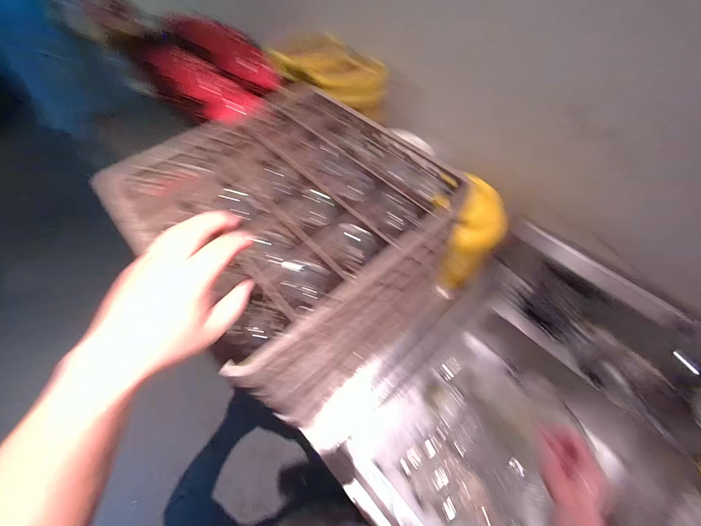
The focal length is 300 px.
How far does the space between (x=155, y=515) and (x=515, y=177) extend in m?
1.85

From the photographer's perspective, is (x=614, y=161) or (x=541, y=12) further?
(x=614, y=161)

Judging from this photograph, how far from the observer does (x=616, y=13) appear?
51.0cm

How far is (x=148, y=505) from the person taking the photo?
1.23m

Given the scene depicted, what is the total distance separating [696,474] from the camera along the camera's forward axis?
63.7 cm

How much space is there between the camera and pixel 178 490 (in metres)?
1.29

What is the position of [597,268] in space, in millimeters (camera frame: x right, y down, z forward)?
(606, 14, 730)

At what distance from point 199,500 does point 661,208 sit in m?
1.88

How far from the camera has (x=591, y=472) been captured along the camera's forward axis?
52.6 centimetres

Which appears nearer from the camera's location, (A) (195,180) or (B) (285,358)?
(B) (285,358)

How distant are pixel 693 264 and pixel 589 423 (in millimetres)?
510

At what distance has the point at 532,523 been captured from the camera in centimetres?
74.1

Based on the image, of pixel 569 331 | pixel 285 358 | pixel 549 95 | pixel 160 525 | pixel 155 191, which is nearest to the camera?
pixel 285 358

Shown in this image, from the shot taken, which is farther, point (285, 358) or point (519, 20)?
point (519, 20)

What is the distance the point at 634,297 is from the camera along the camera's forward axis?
26.95 inches

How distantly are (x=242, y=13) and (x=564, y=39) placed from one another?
1.82 metres

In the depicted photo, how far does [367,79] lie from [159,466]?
5.576 feet

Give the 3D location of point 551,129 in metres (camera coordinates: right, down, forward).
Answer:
(0.462, -0.306, 0.683)

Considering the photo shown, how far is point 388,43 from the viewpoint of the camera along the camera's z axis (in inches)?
36.65

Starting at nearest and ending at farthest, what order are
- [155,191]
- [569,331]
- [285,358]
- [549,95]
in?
[285,358] < [155,191] < [549,95] < [569,331]

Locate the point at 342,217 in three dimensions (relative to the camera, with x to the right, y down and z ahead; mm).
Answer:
(-14, -76, 500)

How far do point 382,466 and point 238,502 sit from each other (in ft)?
3.05

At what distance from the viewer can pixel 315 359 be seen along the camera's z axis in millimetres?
484
